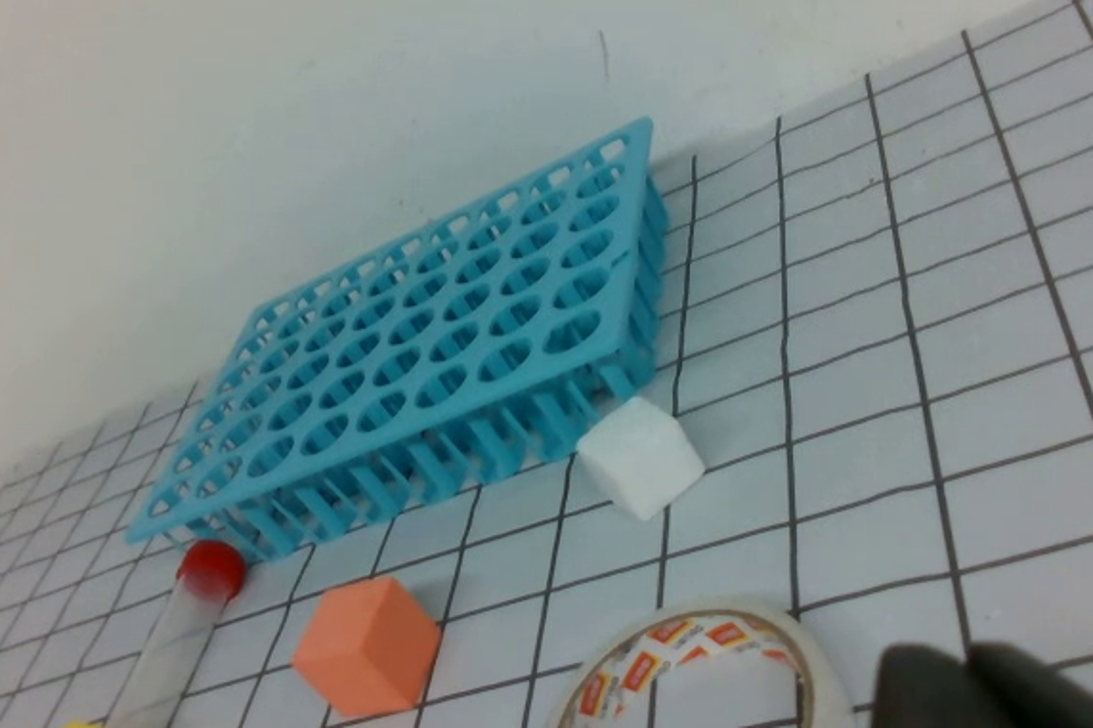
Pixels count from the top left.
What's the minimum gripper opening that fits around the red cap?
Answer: 28 mm
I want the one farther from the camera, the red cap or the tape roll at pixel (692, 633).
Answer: The red cap
